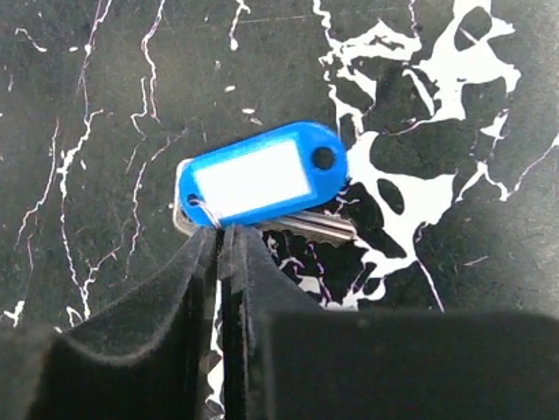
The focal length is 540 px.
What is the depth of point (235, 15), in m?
0.139
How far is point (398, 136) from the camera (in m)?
0.130
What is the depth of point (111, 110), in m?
0.161
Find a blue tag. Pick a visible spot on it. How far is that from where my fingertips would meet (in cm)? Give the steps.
Where the fingertips would meet: pixel (220, 235), depth: about 14.9 cm
Blue tag: pixel (286, 170), depth: about 13.0 cm
Forward = object depth - fingertip depth = 13.0 - 14.9 = -1.9 cm
Right of the fingertips: about 1.7 cm
Down from the fingertips: about -1.8 cm
Distance = sqrt(forward^2 + right^2 + down^2) = sqrt((-1.9)^2 + 1.7^2 + (-1.8)^2) = 3.1 cm
